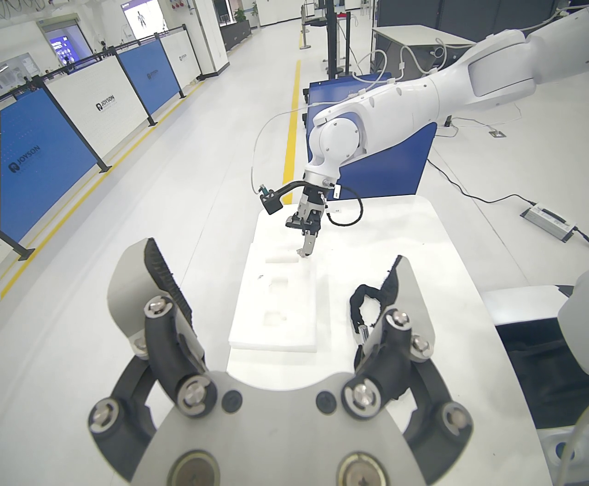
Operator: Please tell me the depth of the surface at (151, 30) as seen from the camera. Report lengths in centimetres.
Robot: The surface at (151, 30) lies at roughly 451.9 centimetres from the camera.
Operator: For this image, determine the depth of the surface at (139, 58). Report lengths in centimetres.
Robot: The surface at (139, 58) lies at roughly 335.4 centimetres from the camera.
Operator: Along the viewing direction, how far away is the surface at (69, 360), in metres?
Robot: From the lens, the surface at (69, 360) is about 1.206 metres away.
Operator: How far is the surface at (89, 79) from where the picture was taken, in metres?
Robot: The surface at (89, 79) lies at roughly 2.563 metres from the camera.
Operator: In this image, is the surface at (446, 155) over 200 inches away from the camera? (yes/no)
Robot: No.
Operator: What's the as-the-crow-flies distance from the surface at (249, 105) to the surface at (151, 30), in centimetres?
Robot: The straight-line distance between the surface at (249, 105) and the surface at (151, 30) is 373.3 centimetres.
